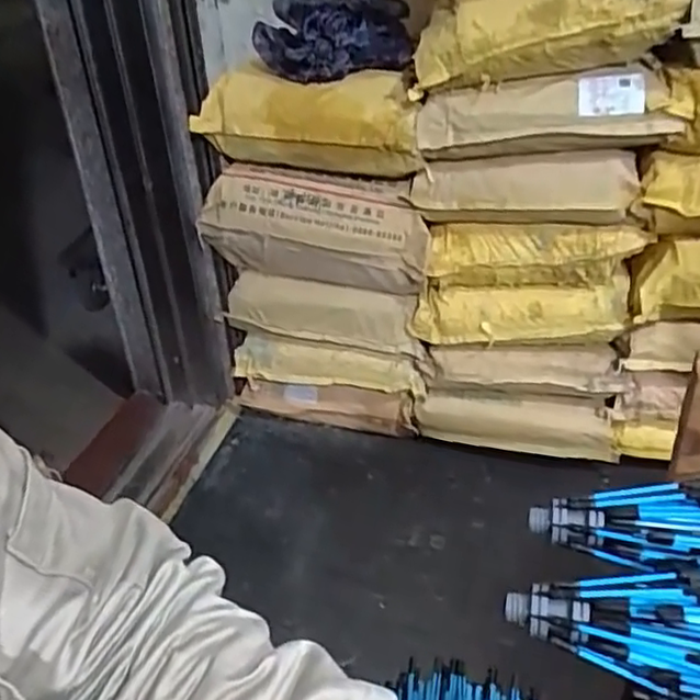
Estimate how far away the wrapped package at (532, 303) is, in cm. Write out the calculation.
Endpoints: (409, 324), (628, 304)
Real span ~ 42.7 cm
Span in pixels = sqrt((628 - 409)**2 + (324 - 304)**2) = 220 px
Focal length ~ 720 px
Depth = focal length * real span / span in pixels = 720 * 42.7 / 220 = 139.7 cm
